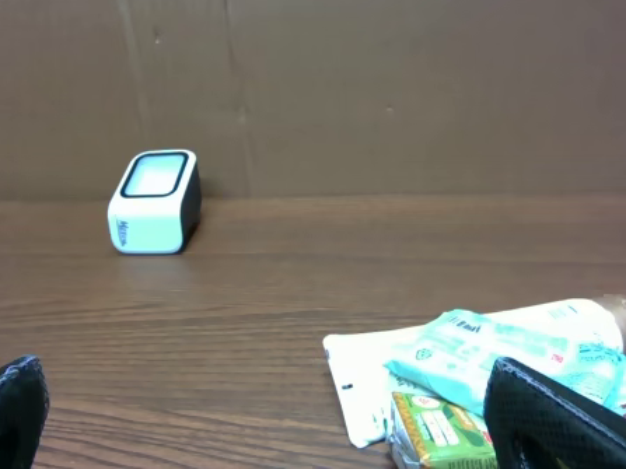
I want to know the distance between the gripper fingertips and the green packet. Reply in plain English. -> The straight-line distance between the gripper tips and the green packet is 0.173 meters.
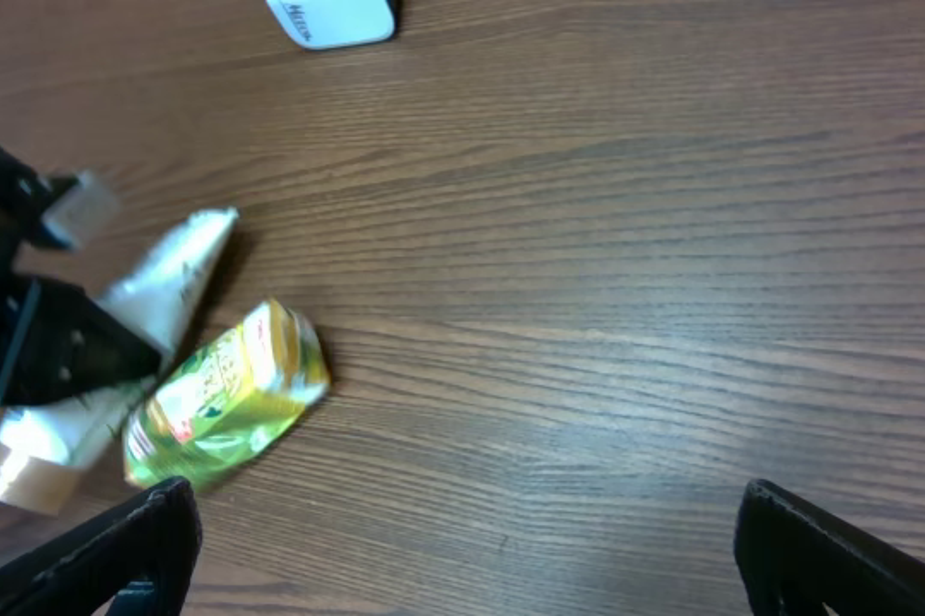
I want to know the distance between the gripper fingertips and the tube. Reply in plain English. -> The straight-line distance between the gripper tips and the tube is 0.325 meters.
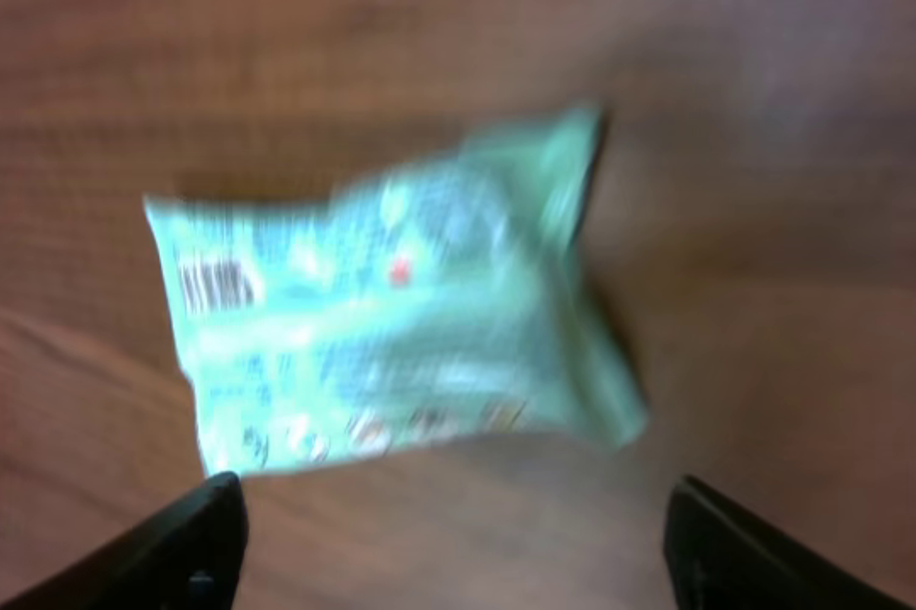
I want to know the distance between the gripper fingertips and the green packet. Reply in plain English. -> The straight-line distance between the gripper tips and the green packet is 0.058 meters.
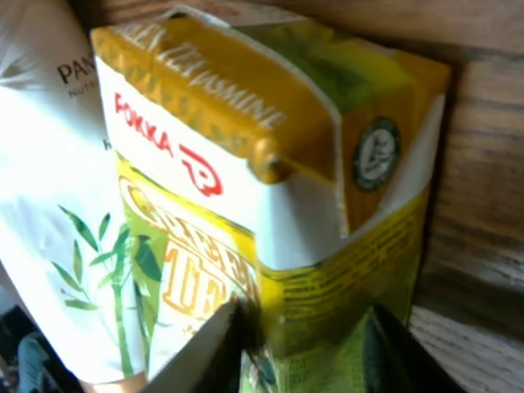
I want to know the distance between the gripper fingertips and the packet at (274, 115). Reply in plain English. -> The straight-line distance between the gripper tips and the packet at (274, 115) is 0.057 meters.
